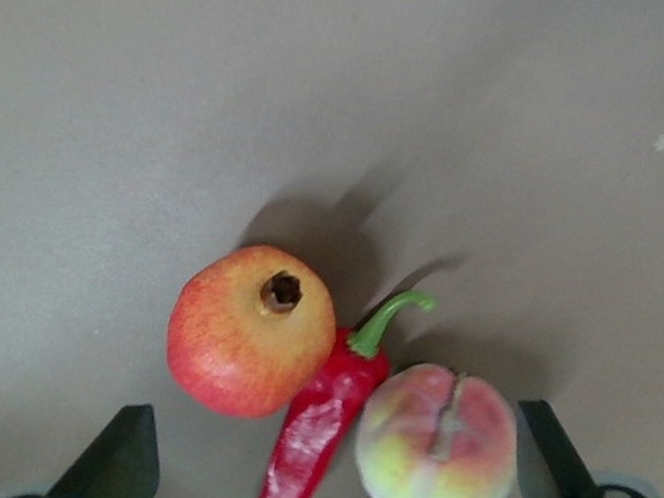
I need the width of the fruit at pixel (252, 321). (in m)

0.074

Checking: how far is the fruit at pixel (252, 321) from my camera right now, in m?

0.257

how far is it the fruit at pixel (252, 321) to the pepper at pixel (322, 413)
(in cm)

8.6

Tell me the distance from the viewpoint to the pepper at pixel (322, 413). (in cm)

31.4

